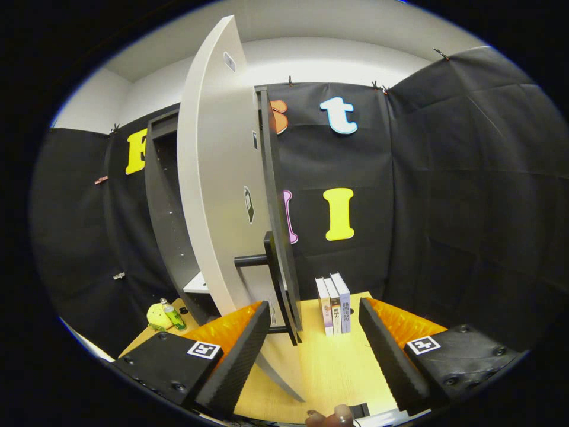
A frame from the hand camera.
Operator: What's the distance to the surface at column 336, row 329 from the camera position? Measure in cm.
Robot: 55.3 cm
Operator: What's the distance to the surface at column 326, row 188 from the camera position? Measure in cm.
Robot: 91.4 cm
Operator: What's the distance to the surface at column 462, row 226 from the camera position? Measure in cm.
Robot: 51.1 cm
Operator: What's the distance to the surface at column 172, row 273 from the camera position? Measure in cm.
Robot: 51.0 cm
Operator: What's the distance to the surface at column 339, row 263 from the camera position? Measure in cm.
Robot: 96.4 cm
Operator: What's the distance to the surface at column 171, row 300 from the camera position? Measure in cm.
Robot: 91.9 cm
